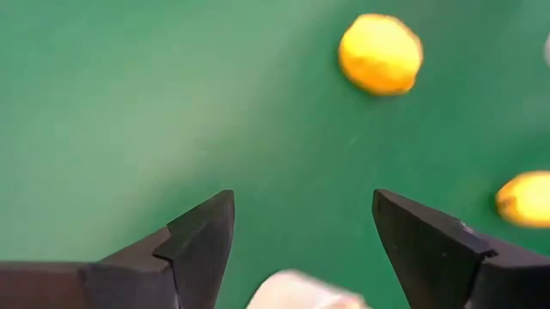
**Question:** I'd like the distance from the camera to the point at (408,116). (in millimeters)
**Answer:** 259 mm

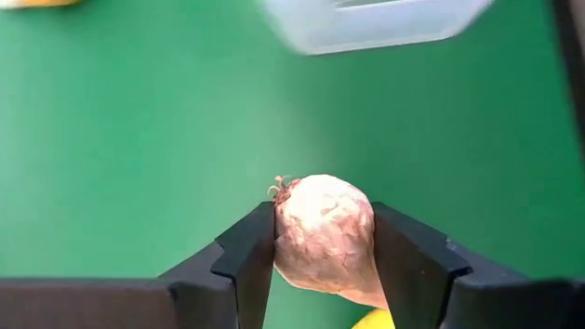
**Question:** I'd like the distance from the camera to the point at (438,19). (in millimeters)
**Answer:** 185 mm

